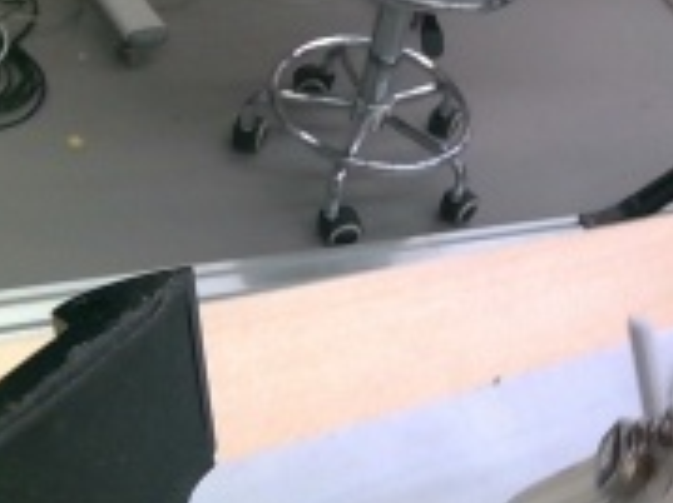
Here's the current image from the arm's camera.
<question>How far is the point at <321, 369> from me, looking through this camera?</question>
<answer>The estimated depth of the point at <321, 369> from the camera is 356 mm.</answer>
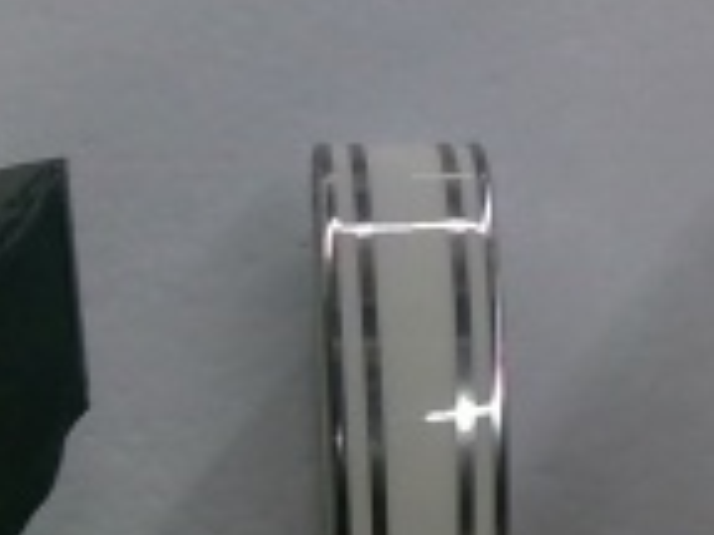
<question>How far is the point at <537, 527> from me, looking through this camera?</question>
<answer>The estimated depth of the point at <537, 527> from the camera is 120 mm.</answer>
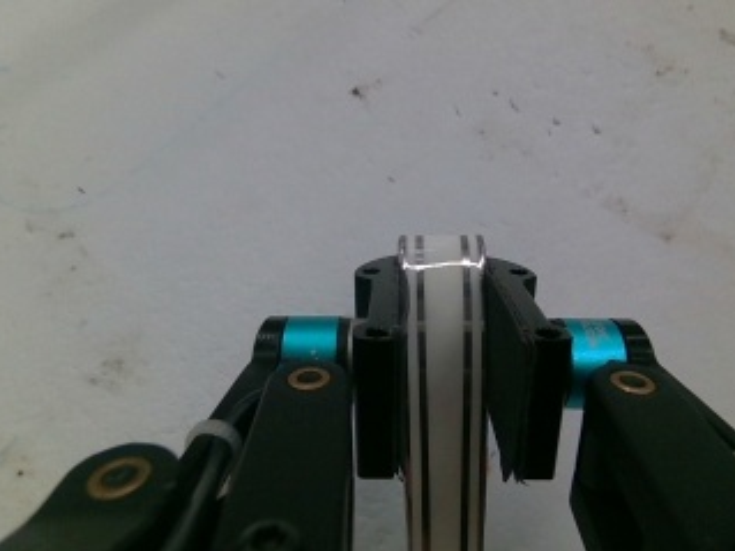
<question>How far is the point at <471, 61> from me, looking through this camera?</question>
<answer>The estimated depth of the point at <471, 61> from the camera is 195 mm.</answer>
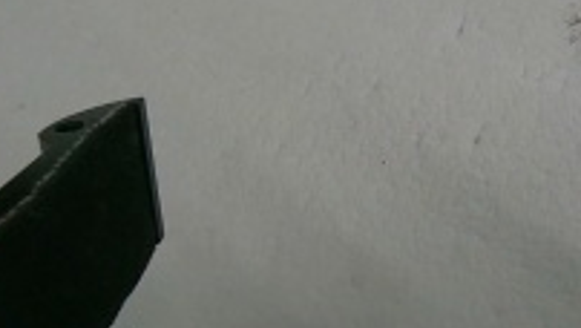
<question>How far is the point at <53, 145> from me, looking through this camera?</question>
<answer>The estimated depth of the point at <53, 145> from the camera is 82 mm.</answer>
